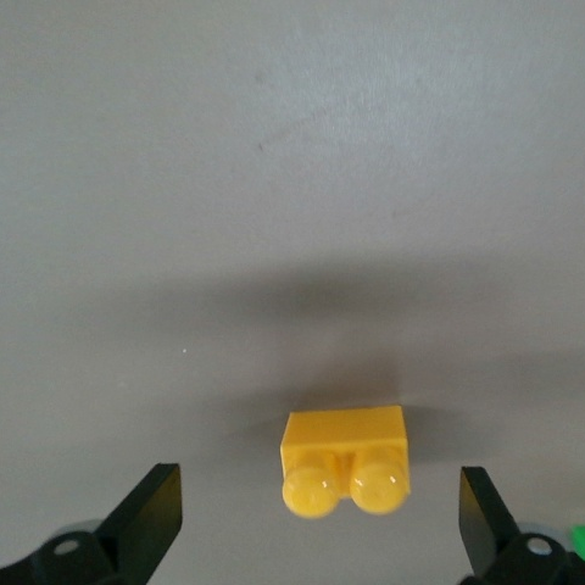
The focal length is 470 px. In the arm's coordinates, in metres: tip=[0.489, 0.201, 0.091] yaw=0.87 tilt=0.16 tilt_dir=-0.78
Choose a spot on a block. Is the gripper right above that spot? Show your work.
Block: at (339, 453)
Where the gripper would land: (335, 368)
Offset right in the picture ≈ 0.003 m
Offset up in the picture ≈ -0.028 m
Picture right, in the arm's axes = (cos(yaw), sin(yaw)) = (cos(0.87), sin(0.87)) = (0.645, 0.764)
Picture up, in the arm's axes = (-sin(yaw), cos(yaw)) = (-0.764, 0.645)
Move = offset right × picture right + offset up × picture up = 0.003 × (0.645, 0.764) + (-0.028) × (-0.764, 0.645) = (0.023, -0.016) m
Target = tip + move = (0.489, 0.201) + (0.023, -0.016) = (0.512, 0.185) m
Distance to move = √(0.023² + (-0.016)²) = 0.028 m
Lined up (within 0.02 m)? 0.028 ≥ 0.02, so no
